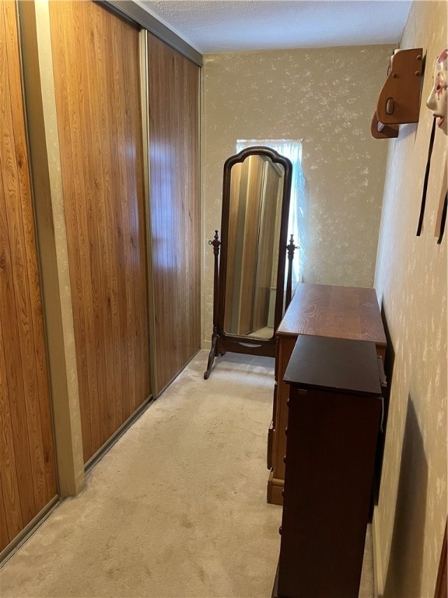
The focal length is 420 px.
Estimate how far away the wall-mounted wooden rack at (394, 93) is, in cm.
155.9
